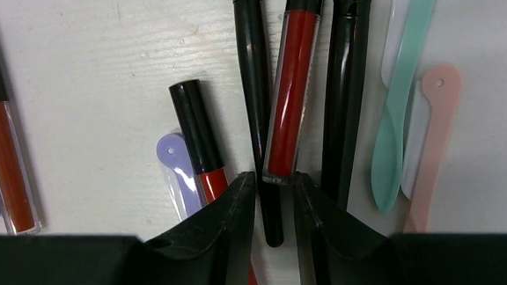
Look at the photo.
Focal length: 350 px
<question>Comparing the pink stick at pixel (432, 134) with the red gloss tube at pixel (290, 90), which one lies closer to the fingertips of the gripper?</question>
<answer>The red gloss tube.</answer>
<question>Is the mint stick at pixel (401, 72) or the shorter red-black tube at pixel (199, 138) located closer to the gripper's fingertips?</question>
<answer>The shorter red-black tube.</answer>
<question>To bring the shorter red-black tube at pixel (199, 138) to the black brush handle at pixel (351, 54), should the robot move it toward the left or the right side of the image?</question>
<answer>Right.</answer>
